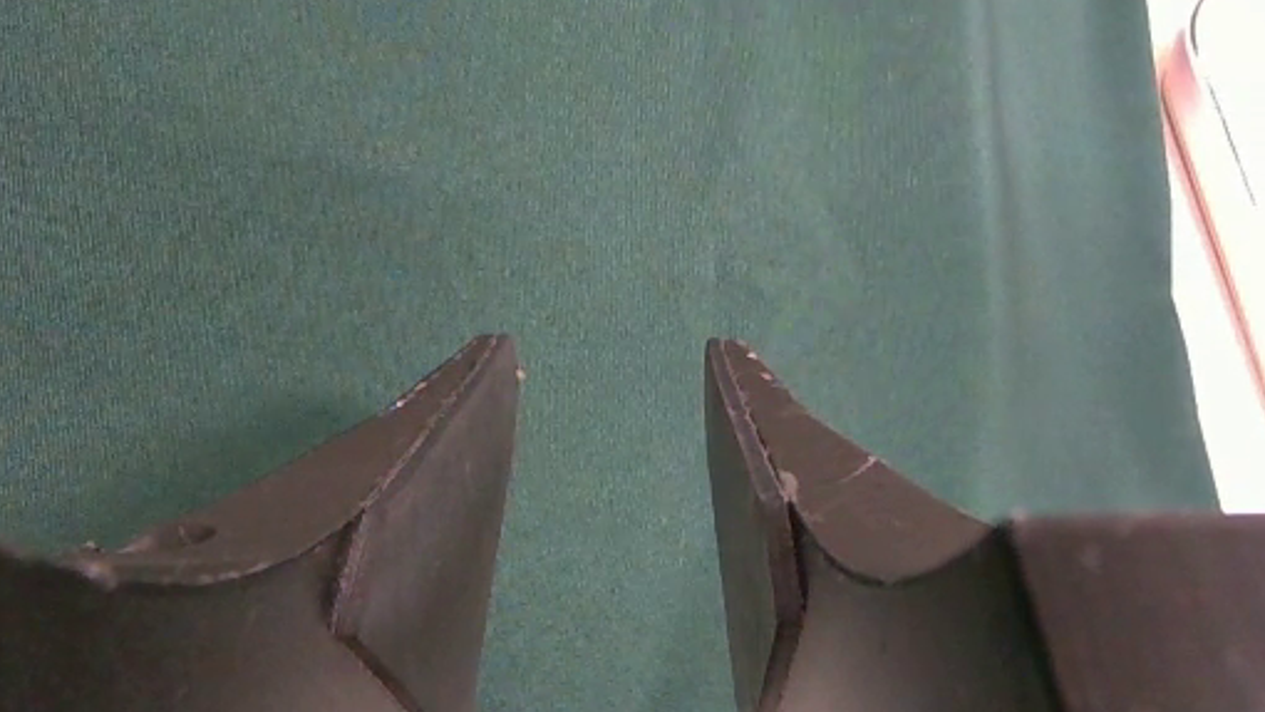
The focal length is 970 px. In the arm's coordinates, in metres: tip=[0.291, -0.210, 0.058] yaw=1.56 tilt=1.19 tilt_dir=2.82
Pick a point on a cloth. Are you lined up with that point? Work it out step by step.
Cloth: at (348, 6)
Going straight down, the gripper lands at: (482, 377)
Error right in the image ≈ -0.031 m
Error up in the image ≈ 0.068 m
Image right, in the arm's axes = (cos(yaw), sin(yaw)) = (cos(1.56), sin(1.56)) = (0.011, 1.000)
Image up, in the arm's axes = (-sin(yaw), cos(yaw)) = (-1.000, 0.011)
Move = error right × image right + error up × image up = -0.031 × (0.011, 1.000) + 0.068 × (-1.000, 0.011) = (-0.068, -0.030) m
Goal = tip + move = (0.291, -0.210) + (-0.068, -0.030) = (0.223, -0.240) m
Distance to move = √((-0.068)² + (-0.030)²) = 0.074 m
Lined up (within 0.02 m)? 0.074 ≥ 0.02, so no
